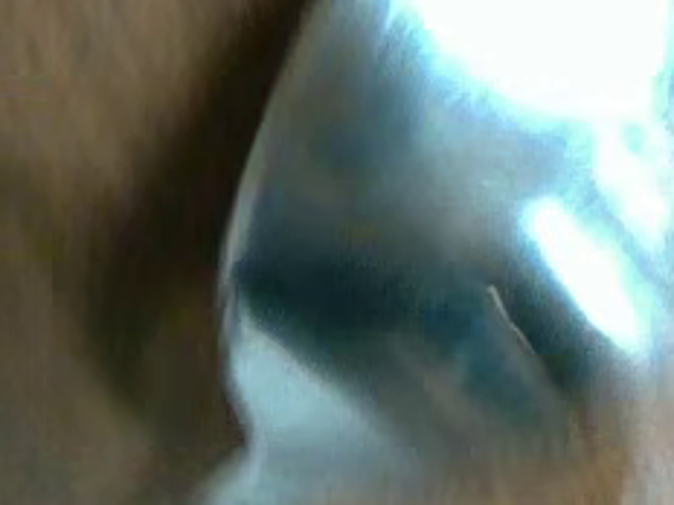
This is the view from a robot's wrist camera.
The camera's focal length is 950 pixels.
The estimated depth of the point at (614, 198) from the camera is nine centimetres.
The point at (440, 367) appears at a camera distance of ten centimetres.
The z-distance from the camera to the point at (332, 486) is ten centimetres.
